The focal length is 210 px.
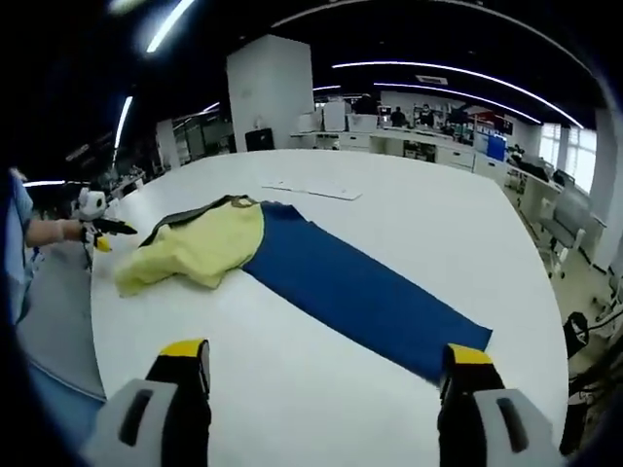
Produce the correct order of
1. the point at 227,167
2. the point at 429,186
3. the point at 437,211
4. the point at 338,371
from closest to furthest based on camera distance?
the point at 338,371, the point at 437,211, the point at 429,186, the point at 227,167

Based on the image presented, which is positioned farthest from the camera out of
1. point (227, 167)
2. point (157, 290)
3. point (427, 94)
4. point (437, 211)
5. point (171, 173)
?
point (427, 94)

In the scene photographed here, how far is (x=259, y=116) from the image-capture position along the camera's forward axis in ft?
7.736

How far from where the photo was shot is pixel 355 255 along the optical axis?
300 millimetres

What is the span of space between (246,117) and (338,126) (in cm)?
148.8

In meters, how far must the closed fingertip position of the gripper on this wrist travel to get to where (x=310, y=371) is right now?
0.072

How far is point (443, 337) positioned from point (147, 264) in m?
0.433

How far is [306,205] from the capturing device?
45.4 centimetres

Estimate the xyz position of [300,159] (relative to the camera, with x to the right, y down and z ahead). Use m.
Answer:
(-0.105, -0.431, 0.908)

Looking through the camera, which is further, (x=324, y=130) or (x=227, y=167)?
(x=324, y=130)

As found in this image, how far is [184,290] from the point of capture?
0.253 metres

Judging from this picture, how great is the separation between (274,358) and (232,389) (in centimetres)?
5.5

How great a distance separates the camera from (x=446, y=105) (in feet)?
12.888

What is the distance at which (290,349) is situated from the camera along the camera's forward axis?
0.185 m

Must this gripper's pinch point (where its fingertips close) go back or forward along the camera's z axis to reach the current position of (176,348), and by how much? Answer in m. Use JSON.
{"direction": "back", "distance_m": 0.050}

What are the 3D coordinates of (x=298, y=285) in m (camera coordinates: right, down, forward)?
(-0.030, 0.046, 0.255)

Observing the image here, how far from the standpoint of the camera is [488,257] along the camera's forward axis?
0.271 metres

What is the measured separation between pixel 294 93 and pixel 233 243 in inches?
124.58

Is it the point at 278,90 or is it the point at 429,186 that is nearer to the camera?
the point at 429,186

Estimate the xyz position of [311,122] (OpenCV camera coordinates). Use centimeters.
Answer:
(-13.1, -162.5, 225.4)

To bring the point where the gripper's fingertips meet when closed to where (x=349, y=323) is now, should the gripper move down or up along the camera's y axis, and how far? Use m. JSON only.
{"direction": "down", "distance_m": 0.023}

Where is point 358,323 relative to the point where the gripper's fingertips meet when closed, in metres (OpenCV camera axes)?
(0.027, 0.023, 0.078)

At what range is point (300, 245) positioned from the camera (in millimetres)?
325

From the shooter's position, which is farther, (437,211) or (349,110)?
(349,110)

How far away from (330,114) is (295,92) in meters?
0.987

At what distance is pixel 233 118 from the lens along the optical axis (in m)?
2.608

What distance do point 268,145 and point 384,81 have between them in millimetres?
4772
